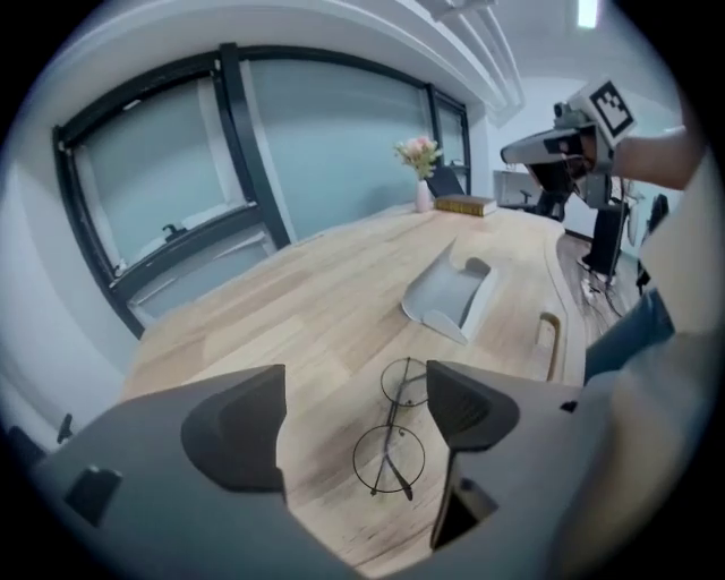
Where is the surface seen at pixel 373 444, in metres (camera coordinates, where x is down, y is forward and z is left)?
(0.136, 0.115, -0.010)

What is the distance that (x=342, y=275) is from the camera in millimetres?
355

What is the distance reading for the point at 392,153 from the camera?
1.138 metres

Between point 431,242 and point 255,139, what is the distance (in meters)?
0.851

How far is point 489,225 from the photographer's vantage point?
1.465 feet

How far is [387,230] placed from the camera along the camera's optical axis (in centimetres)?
53.8

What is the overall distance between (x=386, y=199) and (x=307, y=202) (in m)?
0.657

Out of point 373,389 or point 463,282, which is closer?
point 373,389

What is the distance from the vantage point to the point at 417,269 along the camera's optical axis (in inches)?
12.80

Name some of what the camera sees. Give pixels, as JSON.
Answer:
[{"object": "glasses", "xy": [389, 424]}]

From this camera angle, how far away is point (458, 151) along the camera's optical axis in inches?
69.37

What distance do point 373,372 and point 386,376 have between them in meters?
0.016

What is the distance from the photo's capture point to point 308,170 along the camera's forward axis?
2.749 feet

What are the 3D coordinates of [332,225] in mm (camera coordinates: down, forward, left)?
(-388, 1066, 186)

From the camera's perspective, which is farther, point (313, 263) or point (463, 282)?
point (313, 263)

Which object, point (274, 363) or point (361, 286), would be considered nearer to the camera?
point (274, 363)

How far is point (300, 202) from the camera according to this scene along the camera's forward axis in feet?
2.898

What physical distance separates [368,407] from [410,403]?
1.57 inches
